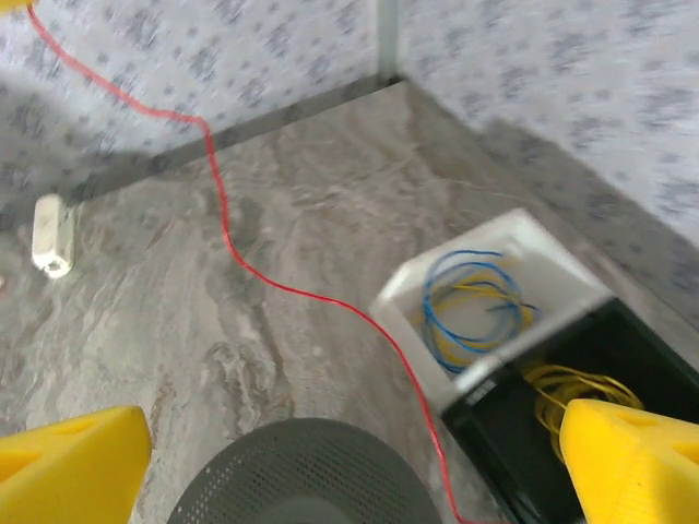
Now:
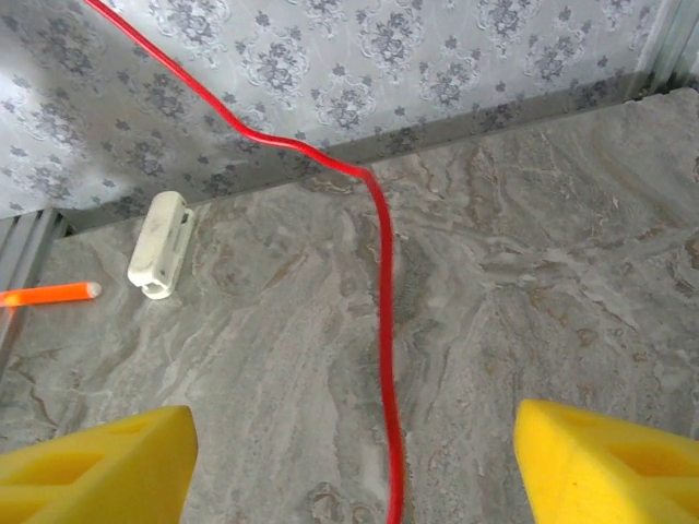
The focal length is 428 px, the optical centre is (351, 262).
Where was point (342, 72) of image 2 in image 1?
[172, 91]
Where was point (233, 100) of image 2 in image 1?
[88, 120]
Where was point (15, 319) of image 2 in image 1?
out of view
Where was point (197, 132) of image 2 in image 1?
[59, 148]
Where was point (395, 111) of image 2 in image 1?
[218, 116]
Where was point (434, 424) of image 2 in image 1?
[277, 293]
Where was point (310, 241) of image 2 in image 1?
[174, 213]
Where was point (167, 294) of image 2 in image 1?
[68, 269]
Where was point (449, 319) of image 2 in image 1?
[277, 237]
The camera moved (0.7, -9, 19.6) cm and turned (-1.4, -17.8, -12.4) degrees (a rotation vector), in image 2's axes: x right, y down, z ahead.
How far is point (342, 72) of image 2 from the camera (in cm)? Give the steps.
In image 1: (172, 91)
Lens distortion: small
Without the rotation = (172, 91) rotated by (1.4, 17.8, 12.4) degrees = (351, 71)
Shift in x = 351 - 342 = 9 px, too small to triangulate
Depth: about 43.6 cm
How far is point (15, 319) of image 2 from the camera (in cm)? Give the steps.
In image 1: out of view, so can't triangulate
Depth: about 41.3 cm
